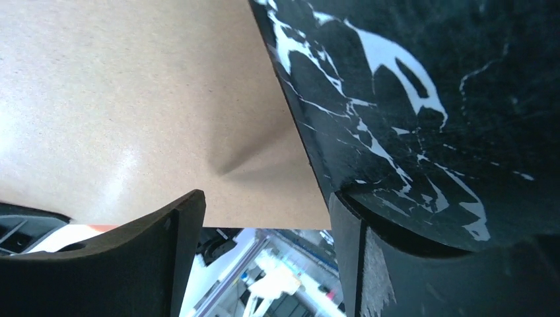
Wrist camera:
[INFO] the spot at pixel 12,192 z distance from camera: 0.26 metres.
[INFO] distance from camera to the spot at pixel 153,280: 0.09 metres.
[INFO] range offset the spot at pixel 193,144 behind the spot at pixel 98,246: 0.08 metres.
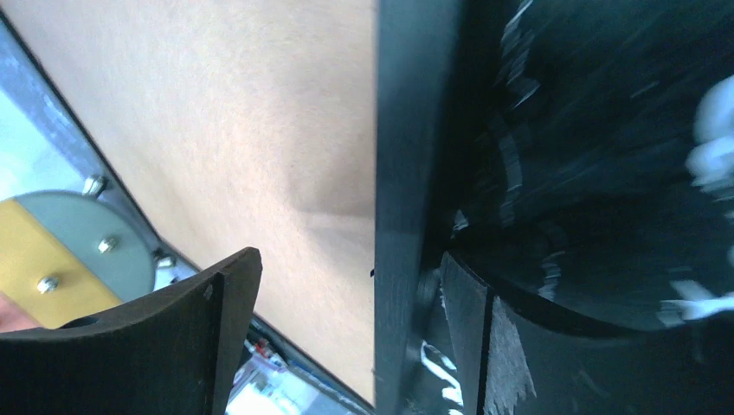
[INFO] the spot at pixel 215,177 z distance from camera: 0.25 metres.
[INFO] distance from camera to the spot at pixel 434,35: 0.08 metres.
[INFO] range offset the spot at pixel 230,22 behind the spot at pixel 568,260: 0.02 metres.
